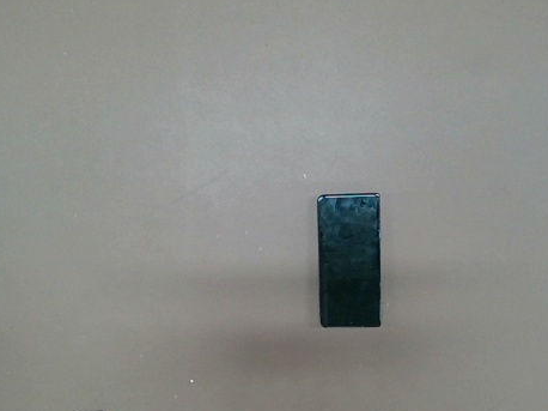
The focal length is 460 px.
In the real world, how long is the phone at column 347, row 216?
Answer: ~0.154 m.
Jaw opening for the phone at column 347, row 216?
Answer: ~0.071 m.
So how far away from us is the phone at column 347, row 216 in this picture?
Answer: ~0.532 m.
